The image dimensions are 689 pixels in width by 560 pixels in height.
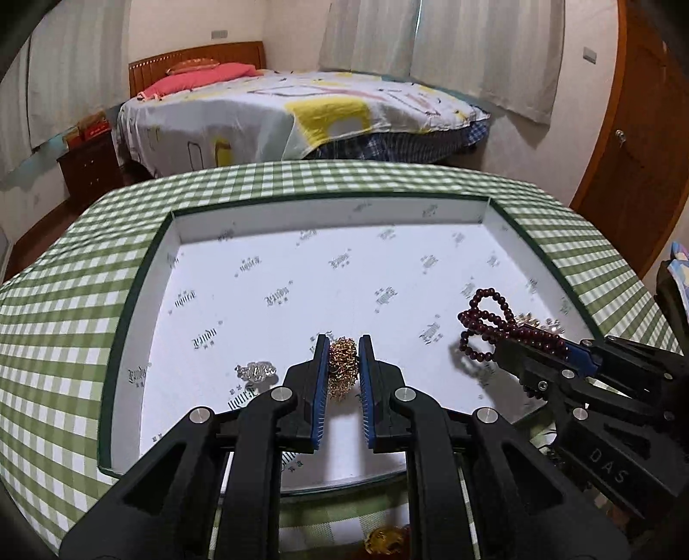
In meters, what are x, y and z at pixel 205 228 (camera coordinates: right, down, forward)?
(-0.126, -0.045, 0.214)

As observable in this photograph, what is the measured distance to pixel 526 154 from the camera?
1.215 m

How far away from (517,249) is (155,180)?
54.2 cm

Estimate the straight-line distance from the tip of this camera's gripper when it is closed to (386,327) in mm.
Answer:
50

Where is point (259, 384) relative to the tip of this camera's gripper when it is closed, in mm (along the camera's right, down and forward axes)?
(-49, 25, 6)

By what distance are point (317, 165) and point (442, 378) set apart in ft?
1.187

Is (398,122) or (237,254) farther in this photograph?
(398,122)

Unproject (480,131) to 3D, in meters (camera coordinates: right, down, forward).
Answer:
(0.738, -0.800, 1.146)

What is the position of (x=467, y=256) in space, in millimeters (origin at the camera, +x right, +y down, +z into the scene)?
(115, -20, 232)

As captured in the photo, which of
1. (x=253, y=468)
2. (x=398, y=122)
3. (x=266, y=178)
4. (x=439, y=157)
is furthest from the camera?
(x=439, y=157)

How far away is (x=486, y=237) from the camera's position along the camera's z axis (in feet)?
0.852

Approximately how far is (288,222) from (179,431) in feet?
0.652

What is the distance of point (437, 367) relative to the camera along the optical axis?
6.03 inches

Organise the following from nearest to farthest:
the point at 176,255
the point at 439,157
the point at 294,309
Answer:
1. the point at 294,309
2. the point at 176,255
3. the point at 439,157

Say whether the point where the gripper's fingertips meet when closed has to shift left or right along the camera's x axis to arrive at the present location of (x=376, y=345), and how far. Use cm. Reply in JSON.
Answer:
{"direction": "right", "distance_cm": 2.0}

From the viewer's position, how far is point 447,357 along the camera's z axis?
158 millimetres

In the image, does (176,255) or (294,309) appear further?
(176,255)

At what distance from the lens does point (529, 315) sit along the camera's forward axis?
172 mm

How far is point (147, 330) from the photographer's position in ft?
0.464

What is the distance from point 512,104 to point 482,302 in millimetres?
1577

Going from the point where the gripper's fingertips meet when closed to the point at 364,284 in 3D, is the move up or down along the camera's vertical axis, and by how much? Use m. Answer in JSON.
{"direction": "up", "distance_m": 0.030}

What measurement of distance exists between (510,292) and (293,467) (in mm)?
214

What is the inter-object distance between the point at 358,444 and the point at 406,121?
2.520 feet

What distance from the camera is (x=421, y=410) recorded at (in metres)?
0.070

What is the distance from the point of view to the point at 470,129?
1.125 meters

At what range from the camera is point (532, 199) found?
0.390 meters

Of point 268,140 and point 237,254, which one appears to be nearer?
point 237,254
